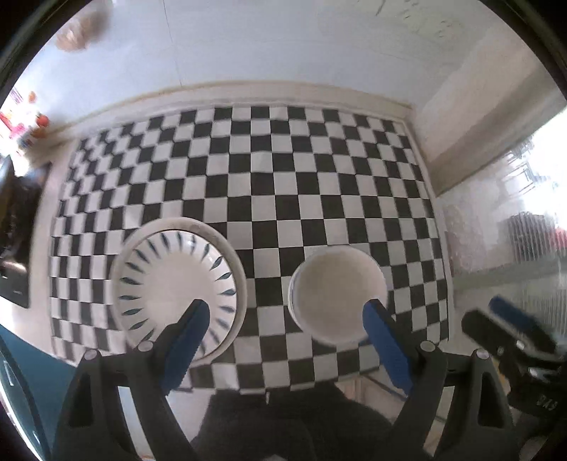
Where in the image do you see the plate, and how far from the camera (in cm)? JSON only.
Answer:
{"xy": [177, 284], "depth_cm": 28.0}

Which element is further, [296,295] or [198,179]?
[198,179]

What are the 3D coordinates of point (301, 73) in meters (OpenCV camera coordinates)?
(0.032, -0.359, 0.362)

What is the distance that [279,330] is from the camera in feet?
1.00

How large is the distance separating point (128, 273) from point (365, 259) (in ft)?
1.06

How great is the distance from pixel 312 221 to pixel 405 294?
22.1 centimetres

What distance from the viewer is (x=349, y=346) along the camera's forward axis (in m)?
0.31

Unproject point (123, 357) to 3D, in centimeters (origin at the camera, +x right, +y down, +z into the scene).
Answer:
(-6.7, 4.8, 6.0)

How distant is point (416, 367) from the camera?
2.40 inches

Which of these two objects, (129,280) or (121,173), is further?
(121,173)

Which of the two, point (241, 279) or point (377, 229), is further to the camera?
point (377, 229)

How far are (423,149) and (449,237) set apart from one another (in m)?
0.26

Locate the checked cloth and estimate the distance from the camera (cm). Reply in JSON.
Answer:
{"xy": [269, 170], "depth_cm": 36.5}

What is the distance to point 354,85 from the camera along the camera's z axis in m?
0.39

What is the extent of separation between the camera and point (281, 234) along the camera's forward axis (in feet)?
1.12

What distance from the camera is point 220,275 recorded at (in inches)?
11.17

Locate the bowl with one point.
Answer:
[336, 294]

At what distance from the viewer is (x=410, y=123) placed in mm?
475

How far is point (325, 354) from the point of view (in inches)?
12.02

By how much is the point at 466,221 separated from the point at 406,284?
291mm
